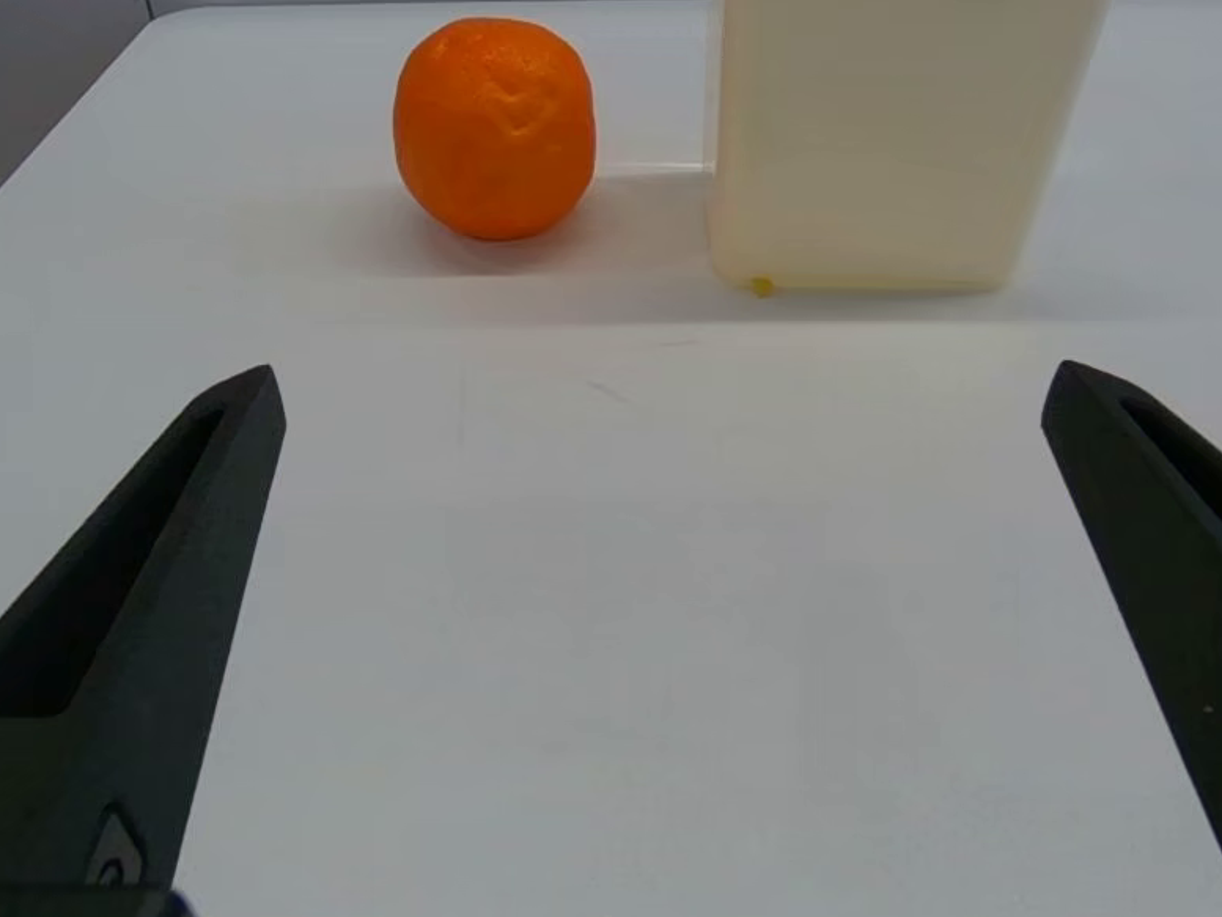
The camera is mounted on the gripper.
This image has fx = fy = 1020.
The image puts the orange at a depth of 34.0 centimetres.
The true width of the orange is 7.1 centimetres.
